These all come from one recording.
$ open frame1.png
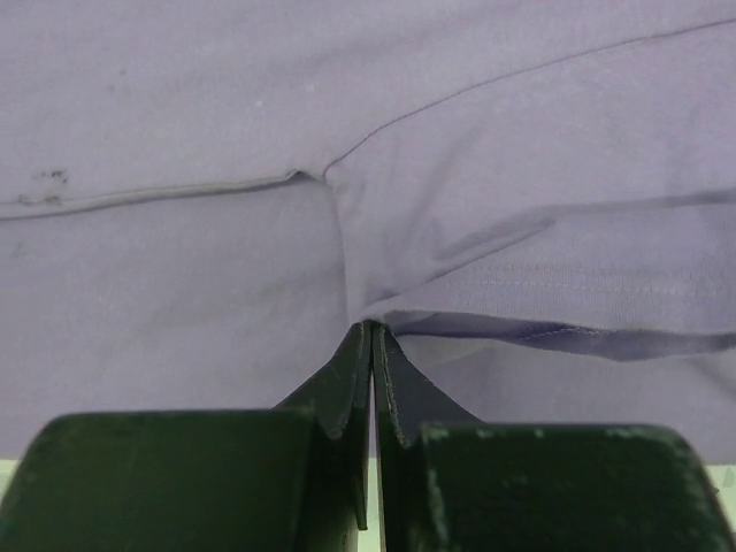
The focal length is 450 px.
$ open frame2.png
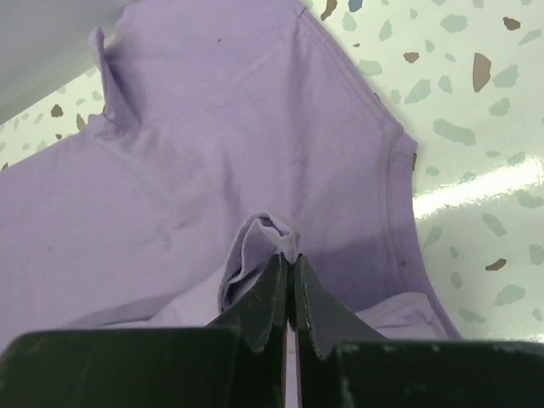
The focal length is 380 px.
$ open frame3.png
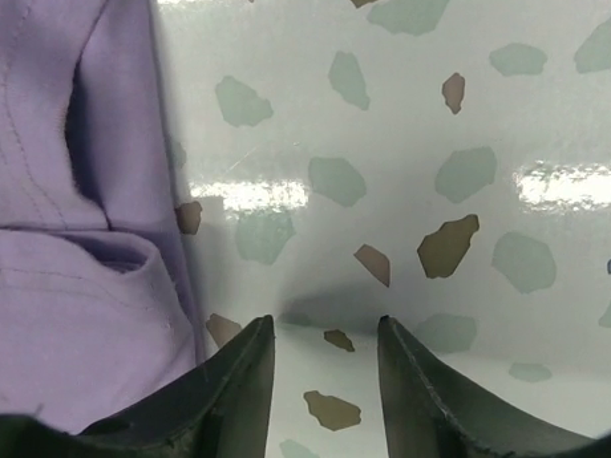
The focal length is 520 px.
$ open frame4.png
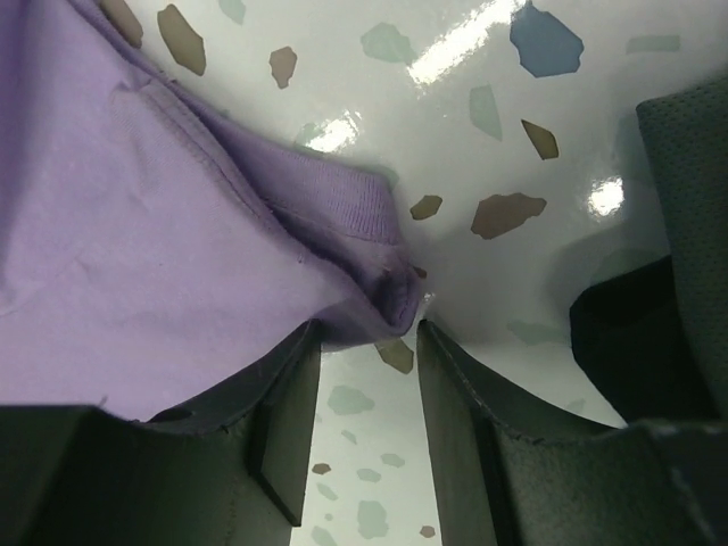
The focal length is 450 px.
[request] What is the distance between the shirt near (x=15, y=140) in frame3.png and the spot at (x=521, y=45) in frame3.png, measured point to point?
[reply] about 12.3 cm
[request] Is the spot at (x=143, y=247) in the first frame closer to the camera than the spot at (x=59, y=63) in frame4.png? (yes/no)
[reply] no
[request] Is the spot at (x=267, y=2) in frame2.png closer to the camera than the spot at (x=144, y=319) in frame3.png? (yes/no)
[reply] no
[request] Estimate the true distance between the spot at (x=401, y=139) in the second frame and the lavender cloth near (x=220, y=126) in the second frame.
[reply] about 16.0 cm
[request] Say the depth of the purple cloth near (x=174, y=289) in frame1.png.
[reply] about 18.3 cm
